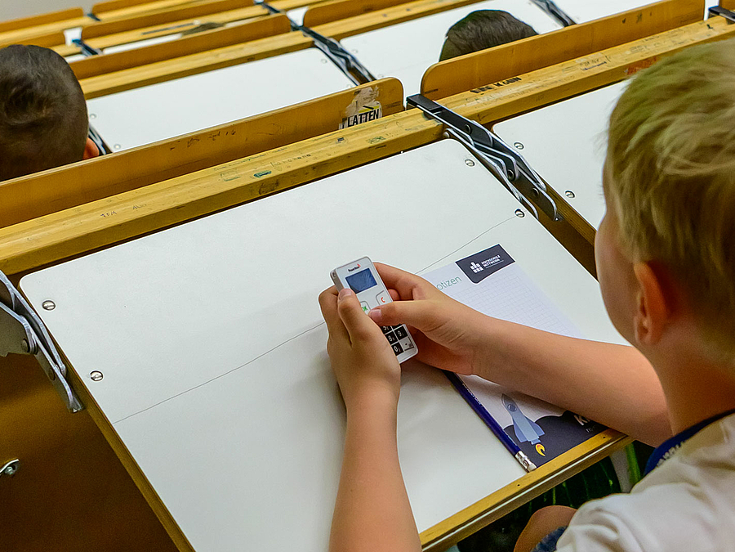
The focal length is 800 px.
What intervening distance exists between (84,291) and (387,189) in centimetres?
49

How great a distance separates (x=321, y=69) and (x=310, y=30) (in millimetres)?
251

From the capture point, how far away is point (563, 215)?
133cm

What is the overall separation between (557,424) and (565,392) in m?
0.04

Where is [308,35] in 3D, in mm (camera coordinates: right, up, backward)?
(-161, 654, -2161)

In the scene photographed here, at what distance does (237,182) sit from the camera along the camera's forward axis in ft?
3.80

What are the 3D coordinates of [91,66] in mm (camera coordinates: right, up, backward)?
(-695, 527, -1981)

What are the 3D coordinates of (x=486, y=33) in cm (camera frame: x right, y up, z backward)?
(25, 52, -172)

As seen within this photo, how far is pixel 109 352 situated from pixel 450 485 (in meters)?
0.43

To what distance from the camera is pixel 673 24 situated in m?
1.90

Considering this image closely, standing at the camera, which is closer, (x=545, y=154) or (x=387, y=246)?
(x=387, y=246)

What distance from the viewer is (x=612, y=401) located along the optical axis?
3.35 ft

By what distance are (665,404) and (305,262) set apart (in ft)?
1.67

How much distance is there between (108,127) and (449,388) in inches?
42.6

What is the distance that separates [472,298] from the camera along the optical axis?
1120mm

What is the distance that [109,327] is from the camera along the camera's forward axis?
963mm

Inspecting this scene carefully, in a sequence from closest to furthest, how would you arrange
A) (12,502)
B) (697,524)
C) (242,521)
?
(697,524) → (242,521) → (12,502)

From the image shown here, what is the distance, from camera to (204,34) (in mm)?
2091

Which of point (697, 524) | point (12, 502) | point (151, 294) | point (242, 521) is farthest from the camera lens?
point (12, 502)

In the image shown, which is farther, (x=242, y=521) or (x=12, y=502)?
(x=12, y=502)

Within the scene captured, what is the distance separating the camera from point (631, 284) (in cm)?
78

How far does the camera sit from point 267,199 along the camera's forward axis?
1.17 meters

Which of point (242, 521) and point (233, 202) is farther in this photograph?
point (233, 202)
